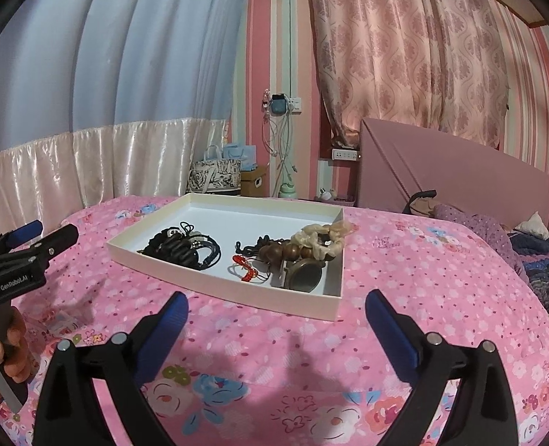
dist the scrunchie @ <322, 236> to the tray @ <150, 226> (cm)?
Looks like 29.9 cm.

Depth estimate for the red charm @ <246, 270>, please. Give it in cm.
28.1 cm, roughly.

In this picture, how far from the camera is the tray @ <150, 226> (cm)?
36.6 cm, roughly.

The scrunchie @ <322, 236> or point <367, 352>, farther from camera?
Farther: the scrunchie @ <322, 236>

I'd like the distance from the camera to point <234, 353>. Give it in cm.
That's 16.6 cm.

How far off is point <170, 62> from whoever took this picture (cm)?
It's about 61.8 cm away.

